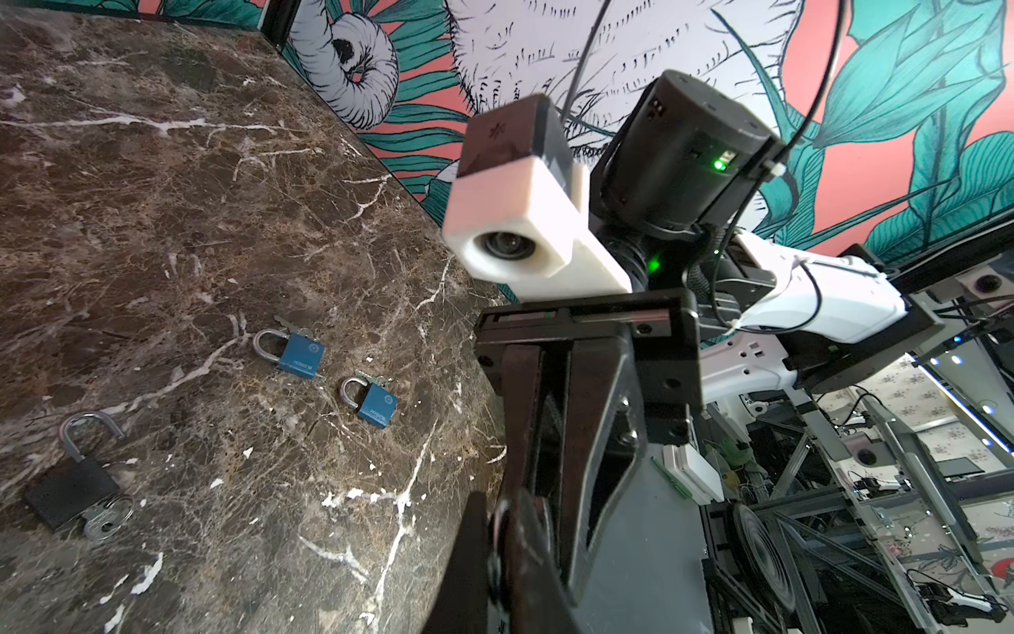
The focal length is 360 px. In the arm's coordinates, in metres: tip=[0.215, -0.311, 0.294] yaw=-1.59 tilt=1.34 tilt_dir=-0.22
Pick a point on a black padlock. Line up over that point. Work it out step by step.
Black padlock: pixel (75, 485)
Where the gripper would land: (493, 511)
Error right in the image: about -0.118 m
Error up in the image: about 0.057 m
Image right, in the arm's axes = (cos(yaw), sin(yaw)) = (cos(-1.59), sin(-1.59)) = (-0.019, -1.000)
Image up, in the arm's axes = (-sin(yaw), cos(yaw)) = (1.000, -0.019)
Move = error right * image right + error up * image up = -0.118 * (-0.019, -1.000) + 0.057 * (1.000, -0.019) = (0.059, 0.117) m
New position = tip + move = (0.215, -0.311) + (0.059, 0.117) = (0.274, -0.194) m
Distance to move = sqrt(0.059^2 + 0.117^2) = 0.131 m
Lined up before moving (within 0.02 m)? 0.131 >= 0.02, so no
